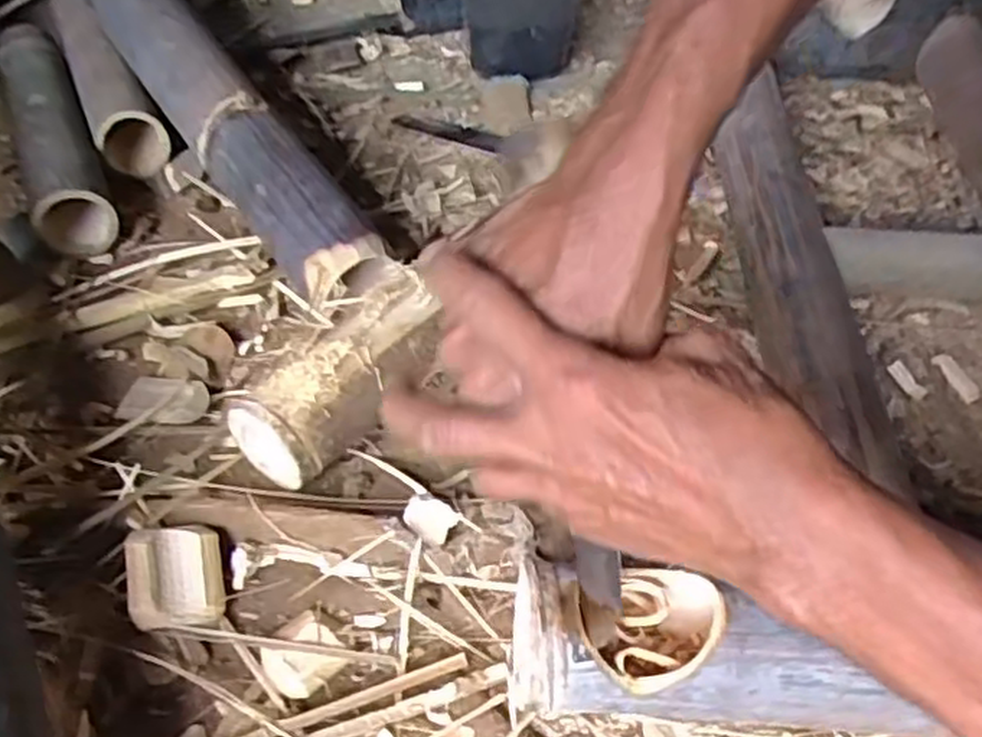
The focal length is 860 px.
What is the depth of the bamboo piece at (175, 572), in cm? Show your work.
Endpoints: (175, 527), (175, 626)
True size ~ 5.4 cm
Apparent size = 626 - 527 = 99 px
Distance = focal length * true size / apparent size = 860 * 5.4 / 99 = 46.9 cm
